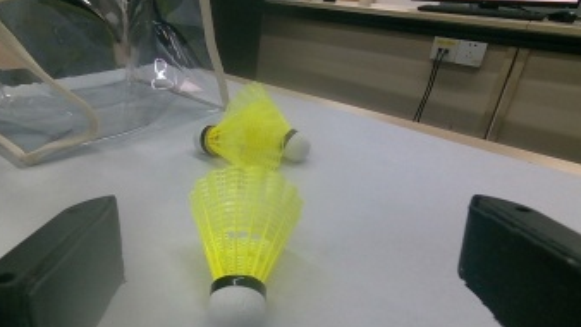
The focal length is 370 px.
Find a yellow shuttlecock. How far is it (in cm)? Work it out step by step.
Position in the image: (246, 198)
Opposite edges: (208, 309), (258, 168)
Size in pixels = √((258 − 208)² + (309 − 168)²) = 150 px
Actual size ≈ 7.6 cm
Distance from the camera = focal length × actual size / size in pixels = 370 × 7.6 / 150 = 18.7 cm
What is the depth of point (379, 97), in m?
1.665
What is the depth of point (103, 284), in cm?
7.6
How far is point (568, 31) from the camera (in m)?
1.192
